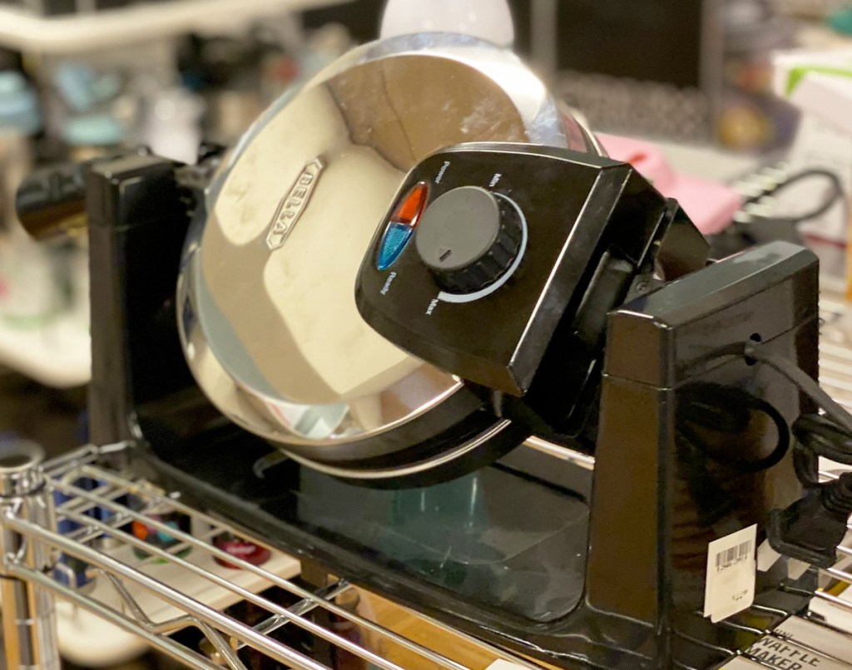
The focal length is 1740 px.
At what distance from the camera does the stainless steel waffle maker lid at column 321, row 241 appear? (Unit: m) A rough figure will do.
The camera is 0.79 meters from the stainless steel waffle maker lid at column 321, row 241.
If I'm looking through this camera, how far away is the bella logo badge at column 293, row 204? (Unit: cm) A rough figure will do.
Depth: 80 centimeters.
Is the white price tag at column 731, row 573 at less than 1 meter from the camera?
Yes.
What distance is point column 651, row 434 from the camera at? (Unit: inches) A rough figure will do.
It's 27 inches away.
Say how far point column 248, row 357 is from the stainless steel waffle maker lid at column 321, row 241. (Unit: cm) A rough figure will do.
It comes to 6 centimeters.
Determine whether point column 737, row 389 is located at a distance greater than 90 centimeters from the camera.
No.
